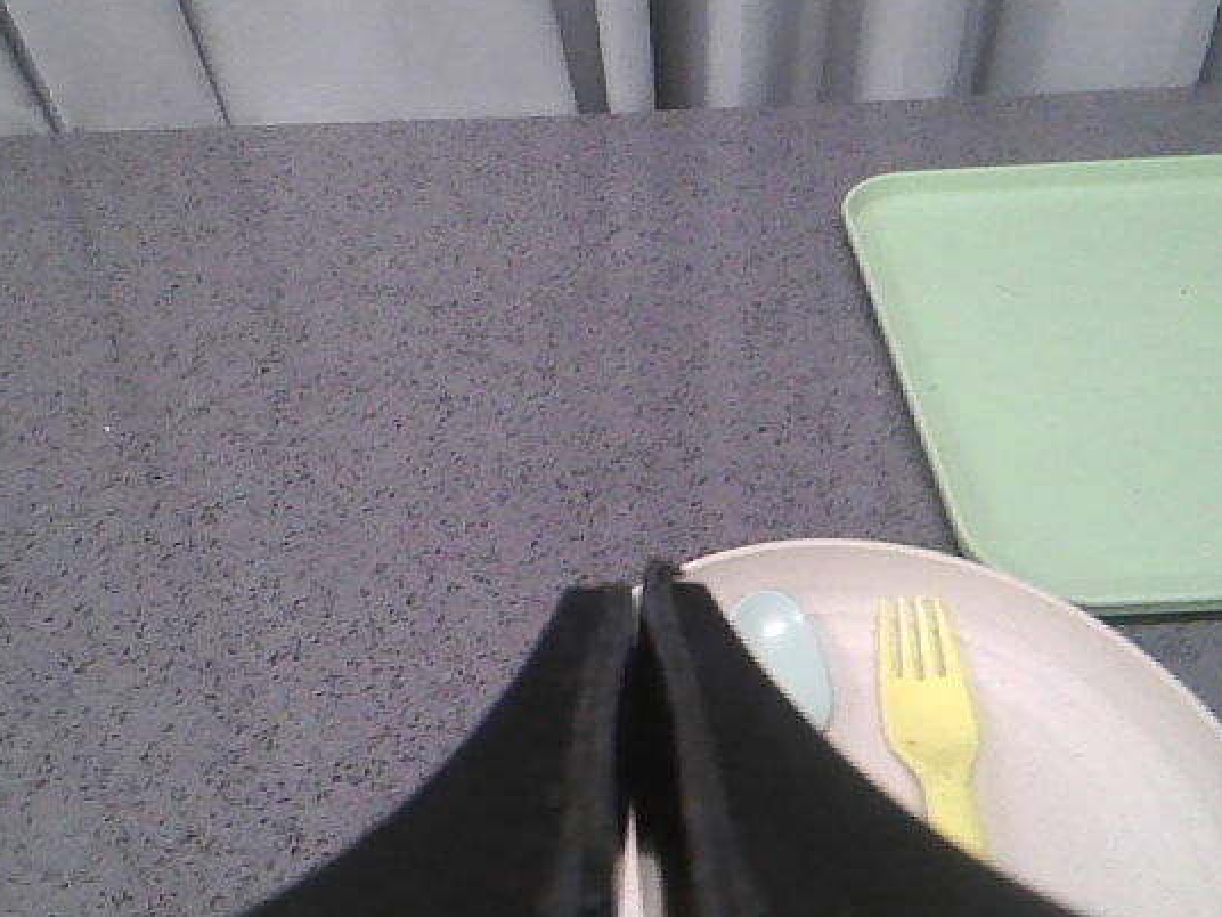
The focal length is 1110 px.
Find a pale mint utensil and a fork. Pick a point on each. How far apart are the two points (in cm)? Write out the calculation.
Pale mint utensil: pixel (776, 630), depth ~ 33.4 cm
Fork: pixel (929, 710), depth ~ 32.1 cm
Gap across the image ~ 4.6 cm
Depth gap = 33.4 - 32.1 = 1.3 cm
Distance = sqrt(gap across the image**2 + depth gap**2) = sqrt(4.6**2 + 1.3**2) = 4.8 cm
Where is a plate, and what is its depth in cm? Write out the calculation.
Location: (1125, 804)
Opposite edges: (985, 824), (1115, 632)
Size in the image = sqrt((1115 - 985)**2 + (824 - 632)**2) = 232 px
True size ~ 6.4 cm
Distance from the camera = focal length * true size / size in the image = 1110 * 6.4 / 232 = 30.6 cm
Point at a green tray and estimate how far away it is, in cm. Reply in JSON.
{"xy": [1125, 336], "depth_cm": 44.8}
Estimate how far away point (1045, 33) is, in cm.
62.5
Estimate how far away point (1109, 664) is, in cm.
31.4
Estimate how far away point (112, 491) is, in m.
0.407
